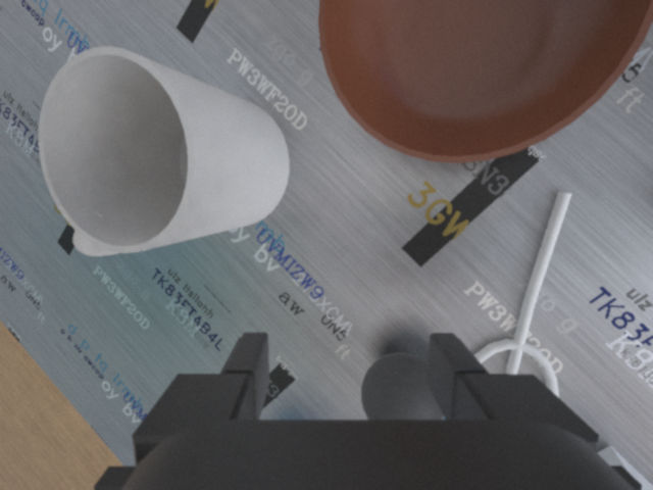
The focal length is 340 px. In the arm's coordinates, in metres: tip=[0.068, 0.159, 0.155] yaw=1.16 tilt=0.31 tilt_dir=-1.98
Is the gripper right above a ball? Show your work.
Ball: pixel (398, 389)
Spot straight below the gripper: (383, 286)
Gap right in the picture ≈ 0.015 m
Gap up in the picture ≈ -0.042 m
Picture right, in the arm's axes = (cos(yaw), sin(yaw)) = (cos(1.16), sin(1.16)) = (0.399, 0.917)
Picture up, in the arm's axes = (-sin(yaw), cos(yaw)) = (-0.917, 0.399)
Move = gap right * picture right + gap up * picture up = 0.015 * (0.399, 0.917) + (-0.042) * (-0.917, 0.399) = (0.044, -0.003) m
New position = tip + move = (0.068, 0.159) + (0.044, -0.003) = (0.112, 0.156) m
Length of the move = sqrt(0.044^2 + (-0.003)^2) = 0.044 m
Lined up (within 0.02 m)? 0.044 >= 0.02, so no
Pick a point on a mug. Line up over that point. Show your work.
Mug: pixel (142, 154)
Spot straight below the gripper: (383, 286)
Gap right in the picture ≈ -0.145 m
Gap up in the picture ≈ 0.080 m
Picture right, in the arm's axes = (cos(yaw), sin(yaw)) = (cos(1.16), sin(1.16)) = (0.399, 0.917)
Picture up, in the arm's axes = (-sin(yaw), cos(yaw)) = (-0.917, 0.399)
Move = gap right * picture right + gap up * picture up = -0.145 * (0.399, 0.917) + 0.080 * (-0.917, 0.399) = (-0.131, -0.101) m
New position = tip + move = (0.068, 0.159) + (-0.131, -0.101) = (-0.063, 0.058) m
Length of the move = sqrt((-0.131)^2 + (-0.101)^2) = 0.165 m
Lined up already (within 0.02 m)? 0.165 >= 0.02, so no
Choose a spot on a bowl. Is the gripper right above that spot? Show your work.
Bowl: pixel (474, 68)
Spot straight below the gripper: (383, 286)
Gap right in the picture ≈ 0.042 m
Gap up in the picture ≈ 0.123 m
Picture right, in the arm's axes = (cos(yaw), sin(yaw)) = (cos(1.16), sin(1.16)) = (0.399, 0.917)
Picture up, in the arm's axes = (-sin(yaw), cos(yaw)) = (-0.917, 0.399)
Move = gap right * picture right + gap up * picture up = 0.042 * (0.399, 0.917) + 0.123 * (-0.917, 0.399) = (-0.096, 0.088) m
New position = tip + move = (0.068, 0.159) + (-0.096, 0.088) = (-0.028, 0.247) m
Length of the move = sqrt((-0.096)^2 + 0.088^2) = 0.130 m
Lined up (within 0.02 m)? 0.130 >= 0.02, so no
